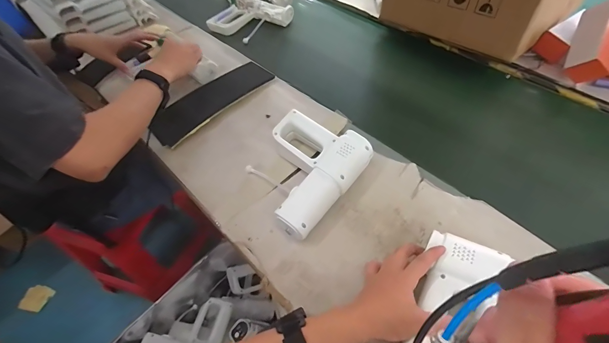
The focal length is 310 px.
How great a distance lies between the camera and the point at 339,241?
507 mm

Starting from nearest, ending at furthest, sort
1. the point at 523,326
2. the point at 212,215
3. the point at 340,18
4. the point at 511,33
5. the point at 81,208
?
the point at 523,326 < the point at 212,215 < the point at 511,33 < the point at 81,208 < the point at 340,18

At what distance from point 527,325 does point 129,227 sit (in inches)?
38.10

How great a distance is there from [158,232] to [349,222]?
1.04 metres

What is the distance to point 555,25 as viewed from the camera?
0.75m

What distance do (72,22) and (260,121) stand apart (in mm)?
740

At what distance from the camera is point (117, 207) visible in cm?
78.7

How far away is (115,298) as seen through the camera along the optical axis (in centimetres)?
129.2

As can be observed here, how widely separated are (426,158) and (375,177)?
350 mm

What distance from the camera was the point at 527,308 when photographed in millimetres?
135

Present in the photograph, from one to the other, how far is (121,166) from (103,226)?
0.17m

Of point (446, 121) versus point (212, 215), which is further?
point (446, 121)

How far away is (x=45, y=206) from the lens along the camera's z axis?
0.72 m

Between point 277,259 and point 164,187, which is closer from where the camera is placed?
point 277,259

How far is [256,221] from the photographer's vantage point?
21.29 inches

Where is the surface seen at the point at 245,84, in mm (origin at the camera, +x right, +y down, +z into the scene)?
(-143, -212, 746)

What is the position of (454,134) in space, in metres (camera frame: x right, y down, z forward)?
(0.406, -0.099, 0.828)

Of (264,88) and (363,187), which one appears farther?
(264,88)

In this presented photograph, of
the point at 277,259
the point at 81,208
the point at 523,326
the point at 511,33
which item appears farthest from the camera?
the point at 81,208

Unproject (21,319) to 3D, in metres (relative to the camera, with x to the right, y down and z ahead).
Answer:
(-1.092, 0.572, 1.183)

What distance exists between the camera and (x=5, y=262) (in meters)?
1.17

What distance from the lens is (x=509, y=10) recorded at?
25.22 inches

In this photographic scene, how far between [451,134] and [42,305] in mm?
1605
